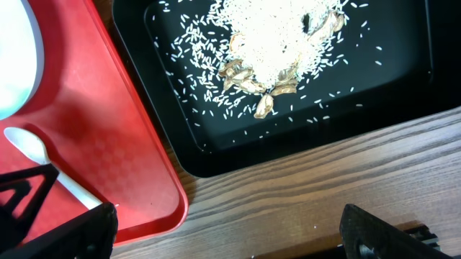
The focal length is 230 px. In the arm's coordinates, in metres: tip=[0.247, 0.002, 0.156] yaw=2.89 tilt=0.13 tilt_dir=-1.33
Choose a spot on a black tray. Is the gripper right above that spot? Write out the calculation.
Black tray: at (405, 90)
Where the gripper would land: (238, 115)
Error right in the picture ~ 0.164 m
Error up in the picture ~ 0.031 m
Picture right, in the arm's axes = (cos(yaw), sin(yaw)) = (cos(2.89), sin(2.89)) = (-0.969, 0.249)
Picture up, in the arm's axes = (-sin(yaw), cos(yaw)) = (-0.249, -0.969)
Move = error right * picture right + error up * picture up = 0.164 * (-0.969, 0.249) + 0.031 * (-0.249, -0.969) = (-0.167, 0.011) m
Goal = tip + move = (0.247, 0.002) + (-0.167, 0.011) = (0.080, 0.013) m
Length of the move = sqrt((-0.167)**2 + 0.011**2) = 0.167 m
Lined up (within 0.02 m)? 0.167 >= 0.02, so no
